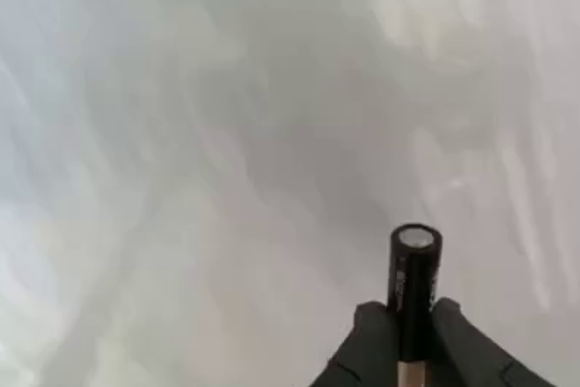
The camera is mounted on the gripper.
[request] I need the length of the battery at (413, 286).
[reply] Roughly 1.1 in
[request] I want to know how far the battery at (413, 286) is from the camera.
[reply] Roughly 3.6 in
